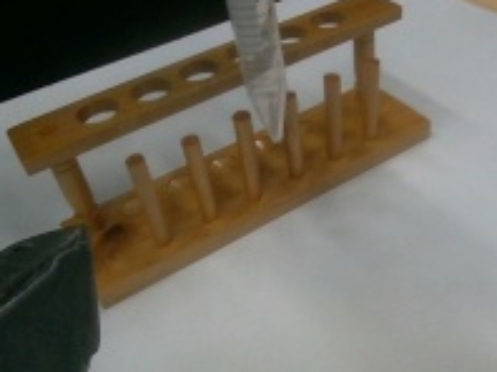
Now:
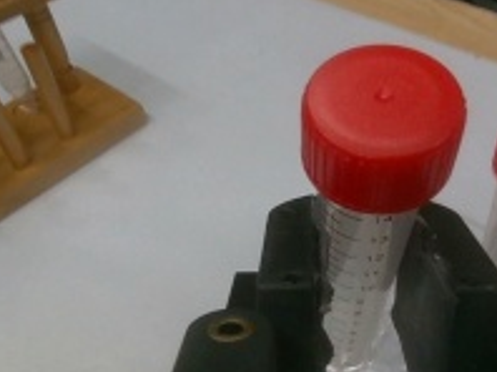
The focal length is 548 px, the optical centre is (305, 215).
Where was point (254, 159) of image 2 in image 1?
out of view
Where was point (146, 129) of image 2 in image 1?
[428, 142]
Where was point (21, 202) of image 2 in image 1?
[329, 187]
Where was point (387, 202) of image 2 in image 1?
on the gripper
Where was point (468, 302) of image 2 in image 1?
on the gripper
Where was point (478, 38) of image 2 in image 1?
out of view
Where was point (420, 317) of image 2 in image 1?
on the gripper
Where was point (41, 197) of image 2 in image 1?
[343, 186]
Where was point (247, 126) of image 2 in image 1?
out of view
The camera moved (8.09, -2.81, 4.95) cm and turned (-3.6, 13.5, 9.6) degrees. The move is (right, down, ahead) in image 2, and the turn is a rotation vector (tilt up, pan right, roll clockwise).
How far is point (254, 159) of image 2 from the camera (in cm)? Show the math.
Same point in image 1: out of view, so can't triangulate
Depth ≈ 31.2 cm
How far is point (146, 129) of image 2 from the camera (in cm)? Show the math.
Same point in image 1: (428, 142)
Lens distortion: small
Without the rotation = (428, 142) rotated by (3.6, -13.5, -9.6) degrees = (282, 100)
Parallax in x = 282 - 146 = 136 px
Pixels from centre = 282 - 305 = -23 px
Depth = (focal length * move right - pixels from centre * move ahead) / parallax = (548 * 8.09 - (-23) * 4.95) / 136 = (4433.32 - (-113.85)) / 136 = 4547.17 / 136 = 33.4 cm
